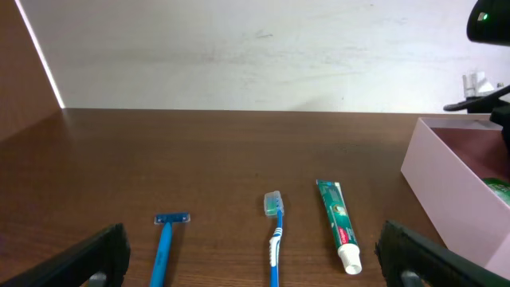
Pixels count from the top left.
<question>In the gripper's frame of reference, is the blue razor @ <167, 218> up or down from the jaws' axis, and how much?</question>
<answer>16 cm down.</answer>
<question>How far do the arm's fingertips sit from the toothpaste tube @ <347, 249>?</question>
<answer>21 cm.</answer>
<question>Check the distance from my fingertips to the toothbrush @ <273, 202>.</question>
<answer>25 cm.</answer>
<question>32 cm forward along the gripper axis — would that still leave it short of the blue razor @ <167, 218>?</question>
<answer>No.</answer>
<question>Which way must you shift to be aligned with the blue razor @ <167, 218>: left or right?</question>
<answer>Left.</answer>
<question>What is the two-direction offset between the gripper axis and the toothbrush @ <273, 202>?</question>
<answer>2 cm right / 15 cm down.</answer>
